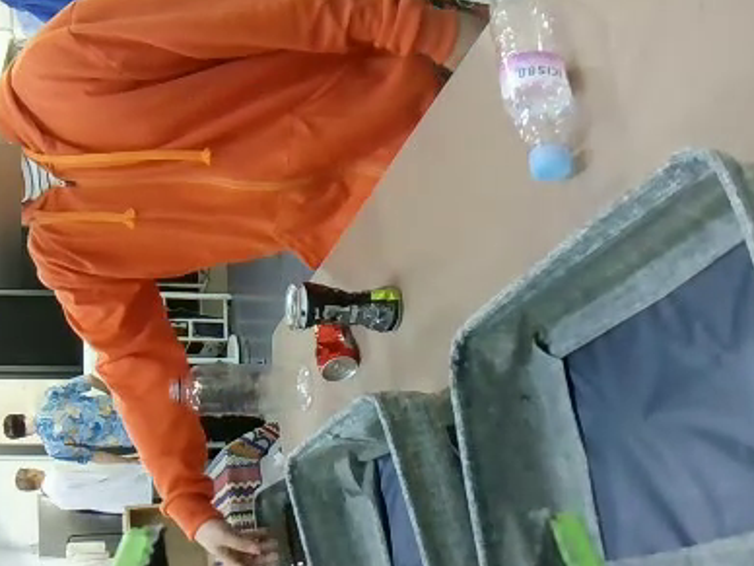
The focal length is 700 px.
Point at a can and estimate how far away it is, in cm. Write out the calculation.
Location: (311, 302)
Endpoints: (286, 305), (400, 308)
Apparent span = √((400 − 286)² + (308 − 305)²) = 114 px
Actual span ≈ 13.3 cm
Depth = focal length × actual span / apparent span = 700 × 13.3 / 114 = 81.7 cm
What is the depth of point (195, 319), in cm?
554.3
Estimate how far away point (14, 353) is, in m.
5.542
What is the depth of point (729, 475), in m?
0.365
